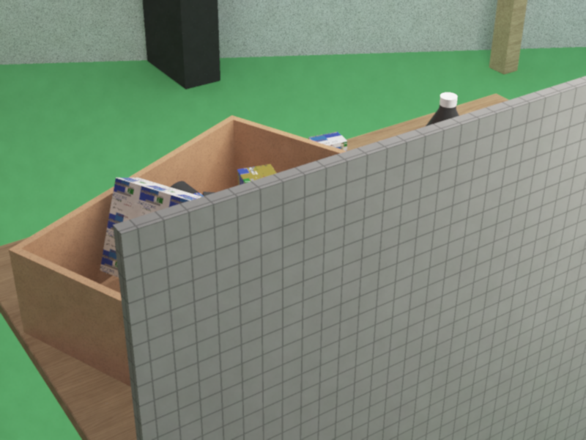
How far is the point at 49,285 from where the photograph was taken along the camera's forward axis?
58.88 inches

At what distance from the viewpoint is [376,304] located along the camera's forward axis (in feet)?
4.073

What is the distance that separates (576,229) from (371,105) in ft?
10.355

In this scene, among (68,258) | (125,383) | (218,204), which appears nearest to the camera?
(218,204)

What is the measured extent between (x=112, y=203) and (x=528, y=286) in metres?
0.724

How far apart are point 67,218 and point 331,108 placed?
3.019 meters

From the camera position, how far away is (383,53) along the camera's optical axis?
5096 mm

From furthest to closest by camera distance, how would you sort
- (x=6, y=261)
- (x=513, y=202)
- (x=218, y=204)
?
(x=6, y=261) > (x=513, y=202) > (x=218, y=204)

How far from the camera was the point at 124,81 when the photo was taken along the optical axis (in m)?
4.756

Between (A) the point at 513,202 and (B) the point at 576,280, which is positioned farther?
(B) the point at 576,280

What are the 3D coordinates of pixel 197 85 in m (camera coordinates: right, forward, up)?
(-0.479, 4.705, 0.673)

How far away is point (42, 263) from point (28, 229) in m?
2.185

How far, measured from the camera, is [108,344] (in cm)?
147.6

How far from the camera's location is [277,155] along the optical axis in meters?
1.898

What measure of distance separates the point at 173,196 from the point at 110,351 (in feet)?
0.921

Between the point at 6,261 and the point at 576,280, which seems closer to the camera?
the point at 576,280

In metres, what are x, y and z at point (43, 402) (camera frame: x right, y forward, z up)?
(-0.739, 2.786, -0.540)

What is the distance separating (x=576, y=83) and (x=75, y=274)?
79.3 cm

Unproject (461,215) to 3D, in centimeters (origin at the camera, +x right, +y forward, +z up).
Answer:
(22.5, 125.7, 0.5)

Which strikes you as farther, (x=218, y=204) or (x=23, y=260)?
(x=23, y=260)

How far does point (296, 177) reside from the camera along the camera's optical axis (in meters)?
1.057

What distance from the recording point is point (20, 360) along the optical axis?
2.944 meters

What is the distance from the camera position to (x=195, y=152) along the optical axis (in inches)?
72.77
